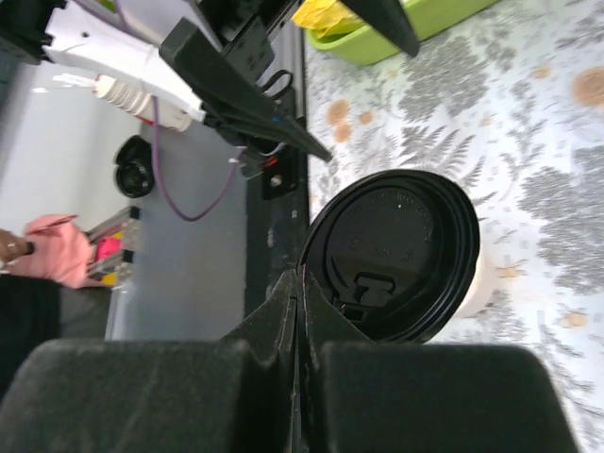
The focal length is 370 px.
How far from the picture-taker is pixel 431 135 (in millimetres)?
431

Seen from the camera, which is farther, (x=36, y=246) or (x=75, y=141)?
(x=75, y=141)

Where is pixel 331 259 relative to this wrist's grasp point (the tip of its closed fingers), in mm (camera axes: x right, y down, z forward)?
(14, -7, 9)

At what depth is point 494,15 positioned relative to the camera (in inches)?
16.60

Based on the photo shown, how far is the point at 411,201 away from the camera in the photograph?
6.23 inches

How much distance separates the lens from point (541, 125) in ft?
1.171

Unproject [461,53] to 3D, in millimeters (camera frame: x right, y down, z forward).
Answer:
(189, -210, 436)

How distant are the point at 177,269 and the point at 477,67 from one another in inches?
23.04

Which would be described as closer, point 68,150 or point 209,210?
point 209,210

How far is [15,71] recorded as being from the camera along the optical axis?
201.6 cm

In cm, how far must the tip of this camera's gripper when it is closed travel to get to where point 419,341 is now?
6.4

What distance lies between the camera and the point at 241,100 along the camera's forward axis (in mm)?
209

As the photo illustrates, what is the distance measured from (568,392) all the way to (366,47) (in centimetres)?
42.9

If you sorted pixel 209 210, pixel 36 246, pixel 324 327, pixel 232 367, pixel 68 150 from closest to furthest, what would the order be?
pixel 232 367, pixel 324 327, pixel 209 210, pixel 36 246, pixel 68 150

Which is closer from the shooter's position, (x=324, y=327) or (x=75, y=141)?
(x=324, y=327)

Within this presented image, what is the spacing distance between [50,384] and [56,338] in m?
1.112

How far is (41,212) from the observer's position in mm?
1878

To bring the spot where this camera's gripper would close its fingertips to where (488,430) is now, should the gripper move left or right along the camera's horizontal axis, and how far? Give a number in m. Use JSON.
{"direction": "right", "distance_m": 0.016}

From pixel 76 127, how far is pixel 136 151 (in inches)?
62.15

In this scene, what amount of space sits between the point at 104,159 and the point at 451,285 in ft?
7.892

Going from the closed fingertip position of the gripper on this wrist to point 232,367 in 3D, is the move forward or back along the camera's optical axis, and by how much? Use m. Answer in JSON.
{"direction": "back", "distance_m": 0.115}

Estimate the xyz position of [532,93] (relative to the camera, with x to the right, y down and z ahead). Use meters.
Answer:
(0.233, -0.138, 0.370)

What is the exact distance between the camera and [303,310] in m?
0.101

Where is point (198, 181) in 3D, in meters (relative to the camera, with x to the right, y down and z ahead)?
(-0.209, -0.099, 0.748)

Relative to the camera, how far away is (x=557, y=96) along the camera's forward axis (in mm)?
355

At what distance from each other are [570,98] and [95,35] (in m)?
0.518

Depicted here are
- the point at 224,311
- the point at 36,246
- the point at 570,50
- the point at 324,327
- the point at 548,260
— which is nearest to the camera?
the point at 324,327
